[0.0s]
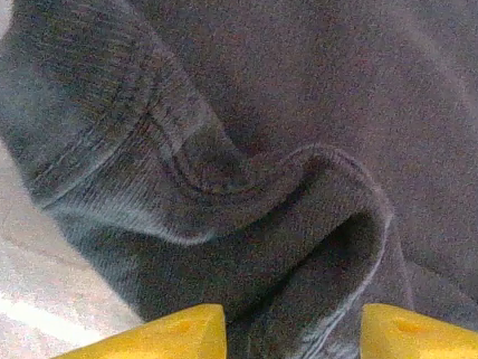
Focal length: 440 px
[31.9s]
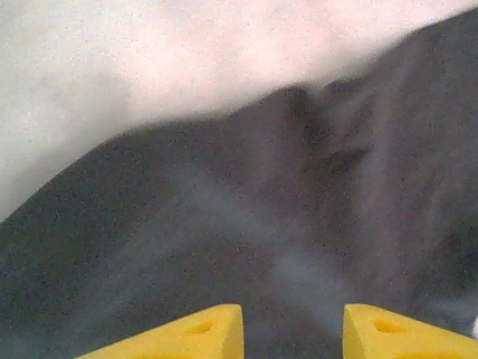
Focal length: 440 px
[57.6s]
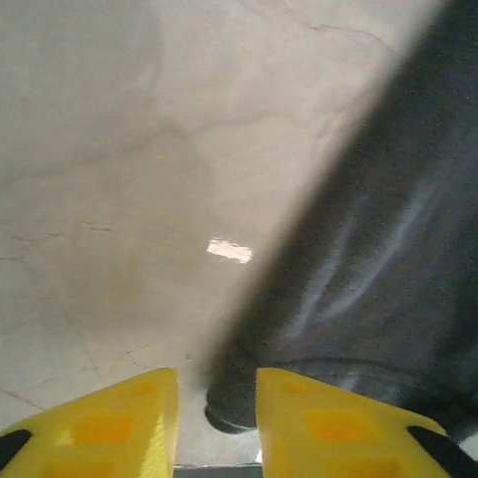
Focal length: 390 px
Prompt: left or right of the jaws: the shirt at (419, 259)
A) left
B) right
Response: B)

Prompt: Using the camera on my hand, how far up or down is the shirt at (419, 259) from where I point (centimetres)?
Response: Up by 0.9 centimetres

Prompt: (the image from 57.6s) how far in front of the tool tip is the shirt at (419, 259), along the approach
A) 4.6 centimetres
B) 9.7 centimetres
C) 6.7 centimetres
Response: A)

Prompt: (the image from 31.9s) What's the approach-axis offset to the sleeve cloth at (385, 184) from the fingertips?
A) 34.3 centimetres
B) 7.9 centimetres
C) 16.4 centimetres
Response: C)

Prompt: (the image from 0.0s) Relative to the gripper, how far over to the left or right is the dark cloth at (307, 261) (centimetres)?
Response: Right by 0.4 centimetres

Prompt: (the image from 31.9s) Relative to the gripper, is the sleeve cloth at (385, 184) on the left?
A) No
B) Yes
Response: A)

